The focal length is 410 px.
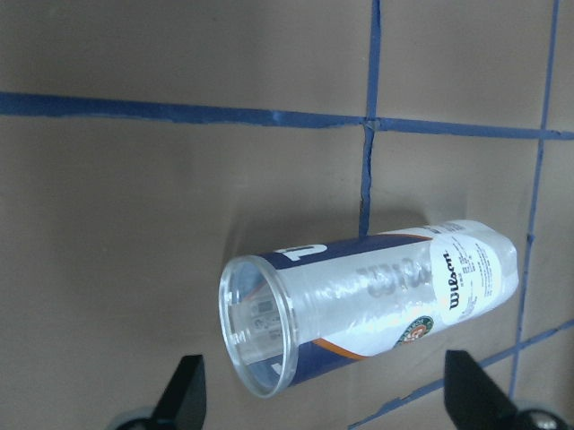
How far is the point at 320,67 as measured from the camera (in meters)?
0.27

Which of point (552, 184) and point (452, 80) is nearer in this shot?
point (452, 80)

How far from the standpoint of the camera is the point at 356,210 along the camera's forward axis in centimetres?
30.4

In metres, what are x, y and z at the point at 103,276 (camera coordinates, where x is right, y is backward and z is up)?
(-0.097, -0.216, -0.032)

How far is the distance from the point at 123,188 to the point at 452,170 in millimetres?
267

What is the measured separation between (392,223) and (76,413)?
0.794ft

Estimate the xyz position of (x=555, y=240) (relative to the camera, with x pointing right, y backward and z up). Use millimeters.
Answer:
(305, -477, -30)

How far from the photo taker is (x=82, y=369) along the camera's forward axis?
0.710ft

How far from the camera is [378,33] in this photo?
29.1 cm

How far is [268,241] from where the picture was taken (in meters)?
0.27

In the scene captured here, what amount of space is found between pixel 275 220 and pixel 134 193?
0.09 m

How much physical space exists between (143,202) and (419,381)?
295mm

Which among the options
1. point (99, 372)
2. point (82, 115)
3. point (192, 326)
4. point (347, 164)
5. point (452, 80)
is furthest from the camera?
point (452, 80)

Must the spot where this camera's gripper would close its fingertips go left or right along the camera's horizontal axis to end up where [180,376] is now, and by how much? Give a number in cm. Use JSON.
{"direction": "left", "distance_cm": 4.6}

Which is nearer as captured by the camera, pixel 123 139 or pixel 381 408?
pixel 123 139

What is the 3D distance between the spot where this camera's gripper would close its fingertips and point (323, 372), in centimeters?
6.5

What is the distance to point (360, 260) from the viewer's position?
23.9cm

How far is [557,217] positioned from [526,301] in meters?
0.10

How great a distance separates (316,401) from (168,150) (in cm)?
21.3

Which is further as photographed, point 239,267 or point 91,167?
point 239,267

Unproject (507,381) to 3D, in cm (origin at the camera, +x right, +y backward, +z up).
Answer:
(24.4, -46.7, -18.9)

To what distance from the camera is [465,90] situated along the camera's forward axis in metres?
0.35

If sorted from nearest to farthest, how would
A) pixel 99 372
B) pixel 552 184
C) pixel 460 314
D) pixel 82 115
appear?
pixel 82 115
pixel 99 372
pixel 460 314
pixel 552 184

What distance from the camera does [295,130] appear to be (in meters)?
0.27

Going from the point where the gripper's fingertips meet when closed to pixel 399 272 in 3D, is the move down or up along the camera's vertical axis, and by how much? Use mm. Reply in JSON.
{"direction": "up", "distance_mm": 24}

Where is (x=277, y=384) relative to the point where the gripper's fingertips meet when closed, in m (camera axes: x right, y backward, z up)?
(-0.019, -0.047, -0.027)

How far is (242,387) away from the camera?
0.27m
